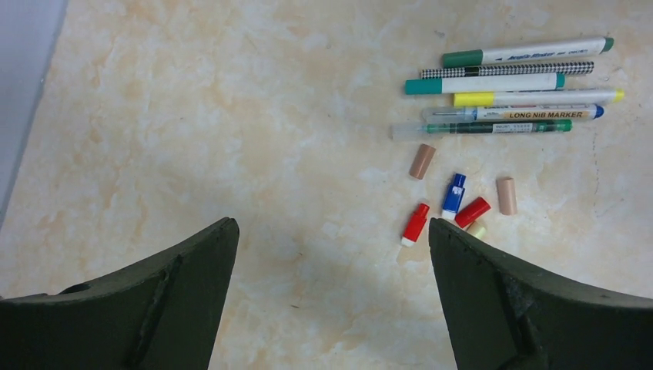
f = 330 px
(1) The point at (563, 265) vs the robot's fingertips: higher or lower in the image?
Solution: Lower.
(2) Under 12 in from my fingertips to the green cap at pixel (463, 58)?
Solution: Yes.
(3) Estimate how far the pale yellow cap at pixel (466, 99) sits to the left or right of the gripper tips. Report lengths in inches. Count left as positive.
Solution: -4.4
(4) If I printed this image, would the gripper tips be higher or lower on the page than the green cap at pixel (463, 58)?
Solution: Lower.
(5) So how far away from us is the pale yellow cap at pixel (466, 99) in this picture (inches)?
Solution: 10.8
